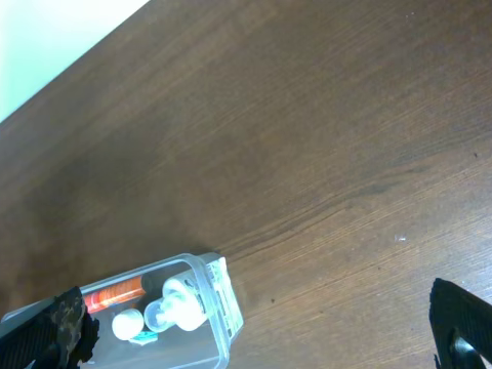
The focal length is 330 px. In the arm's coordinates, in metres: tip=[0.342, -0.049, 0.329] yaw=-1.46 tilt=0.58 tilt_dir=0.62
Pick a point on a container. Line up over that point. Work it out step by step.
Container: at (196, 349)
Going straight down, the gripper lands at: (327, 228)
Offset right in the image ~ -0.181 m
Offset up in the image ~ -0.174 m
Image right, in the arm's axes = (cos(yaw), sin(yaw)) = (cos(-1.46), sin(-1.46)) = (0.111, -0.994)
Image up, in the arm's axes = (-sin(yaw), cos(yaw)) = (0.994, 0.111)
Move = offset right * image right + offset up * image up = -0.181 * (0.111, -0.994) + (-0.174) * (0.994, 0.111) = (-0.193, 0.161) m
Target = tip + move = (0.342, -0.049) + (-0.193, 0.161) = (0.149, 0.112) m
Distance to move = sqrt((-0.193)**2 + 0.161**2) = 0.251 m
Already lined up (within 0.02 m)? 0.251 >= 0.02, so no
